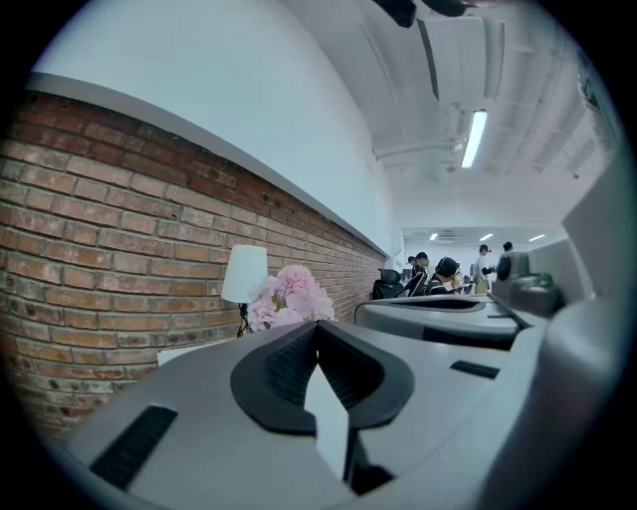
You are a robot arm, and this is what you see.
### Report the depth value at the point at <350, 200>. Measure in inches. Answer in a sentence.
The point at <350, 200> appears at a camera distance of 44.9 inches.

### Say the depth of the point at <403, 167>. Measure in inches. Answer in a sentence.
Relative to the camera, the point at <403, 167> sits at a depth of 103.3 inches.

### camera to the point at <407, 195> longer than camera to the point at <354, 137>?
yes

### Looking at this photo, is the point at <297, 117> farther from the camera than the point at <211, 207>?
yes

